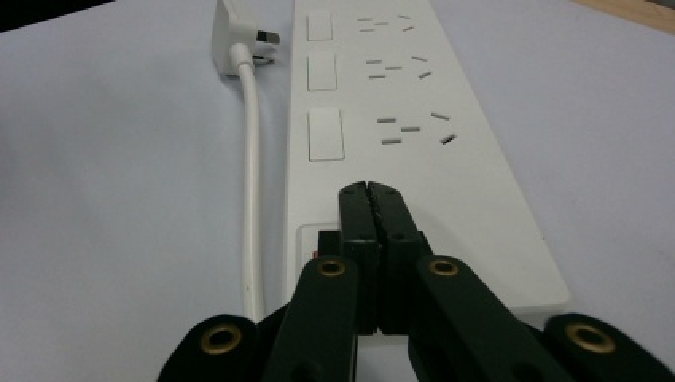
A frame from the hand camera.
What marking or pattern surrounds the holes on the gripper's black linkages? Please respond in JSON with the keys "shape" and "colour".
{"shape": "ring", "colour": "brass"}
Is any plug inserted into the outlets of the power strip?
No, none is inserted.
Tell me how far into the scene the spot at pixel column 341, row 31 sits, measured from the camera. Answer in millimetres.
193 mm
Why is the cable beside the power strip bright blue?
The cable is not blue; it is white.
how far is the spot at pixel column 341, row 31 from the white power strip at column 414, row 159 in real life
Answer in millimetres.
102 mm
